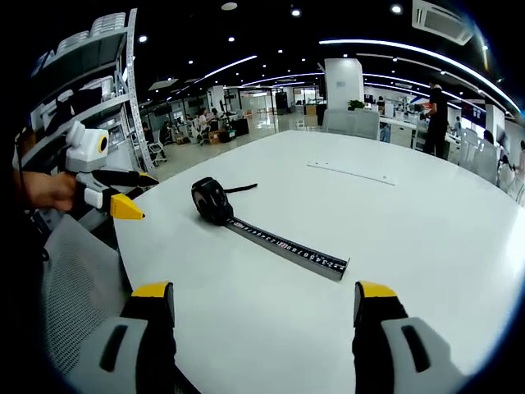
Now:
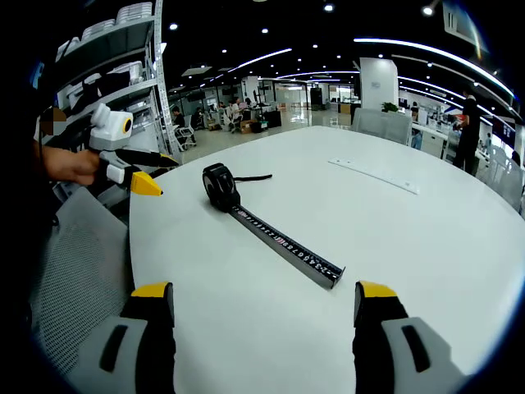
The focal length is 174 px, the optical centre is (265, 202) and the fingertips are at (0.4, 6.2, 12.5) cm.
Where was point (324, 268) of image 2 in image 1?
[330, 263]
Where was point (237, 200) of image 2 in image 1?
[230, 212]
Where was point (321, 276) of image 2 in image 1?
[329, 270]
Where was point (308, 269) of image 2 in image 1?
[316, 266]
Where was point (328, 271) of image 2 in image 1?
[335, 264]
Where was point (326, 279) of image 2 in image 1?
[334, 272]
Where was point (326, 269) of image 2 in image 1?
[333, 263]
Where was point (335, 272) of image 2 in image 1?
[342, 265]
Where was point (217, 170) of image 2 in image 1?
[208, 184]
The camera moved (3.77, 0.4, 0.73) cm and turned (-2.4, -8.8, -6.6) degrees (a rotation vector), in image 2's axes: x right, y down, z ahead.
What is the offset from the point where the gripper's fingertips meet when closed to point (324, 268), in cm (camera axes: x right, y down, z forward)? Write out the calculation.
Match in image 1: (330, 263)
Lens distortion: small
Corrected for the turn = (330, 263) rotated by (2.4, 8.8, 6.6) degrees = (354, 268)
Shift in x = 354 − 324 = 30 px
Pixels from centre = 354 − 265 = 89 px
Depth = (focal length × move right − pixels from centre × move ahead) / shift = (174 × 3.77 − 89 × 0.73) / 30 = (655.98 − 64.97) / 30 = 591.01 / 30 = 19.7 cm
Right of the camera ≈ 7.4 cm
Down from the camera ≈ 8.3 cm
Offset = (right, down, depth) − fingertips = (7.4, 8.3, 19.7) − (0.4, 6.2, 12.5) = (7.0, 2.1, 7.2) cm
Between the fingers? no
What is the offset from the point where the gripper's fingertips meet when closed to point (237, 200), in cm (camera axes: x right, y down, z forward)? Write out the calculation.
Match in image 1: (230, 212)
Lens distortion: small
Corrected for the turn = (230, 212) rotated by (2.4, 8.8, 6.6) degrees = (257, 202)
Shift in x = 257 − 237 = 20 px
Pixels from centre = 257 − 265 = -8 px
Depth = (focal length × move right − pixels from centre × move ahead) / shift = (174 × 3.77 − (-8) × 0.73) / 20 = (655.98 − (-5.84)) / 20 = 661.82 / 20 = 33.1 cm
Right of the camera = (x − centre x) × depth / focal length = (237 − 265) × 33.1 / 174 = -5.3 cm
Down from the camera = (y − centre y) × depth / focal length = (200 − 202) × 33.1 / 174 = -0.4 cm
Offset = (right, down, depth) − fingertips = (-5.3, -0.4, 33.1) − (0.4, 6.2, 12.5) = (-5.7, -6.6, 20.6) cm
Between the fingers? no
